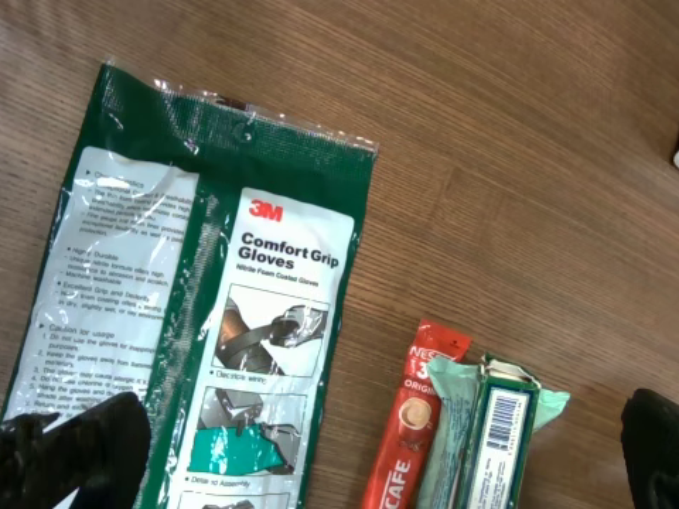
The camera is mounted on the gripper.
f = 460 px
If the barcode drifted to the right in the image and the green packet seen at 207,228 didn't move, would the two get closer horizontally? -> no
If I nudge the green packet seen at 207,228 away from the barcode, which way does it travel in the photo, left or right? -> left
